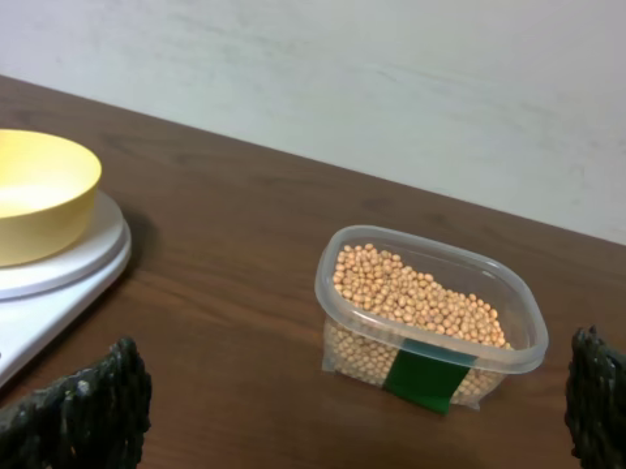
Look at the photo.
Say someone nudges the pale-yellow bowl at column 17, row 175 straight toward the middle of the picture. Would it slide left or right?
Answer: right
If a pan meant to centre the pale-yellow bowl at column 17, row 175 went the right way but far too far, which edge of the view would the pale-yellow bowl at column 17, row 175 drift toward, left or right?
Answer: right
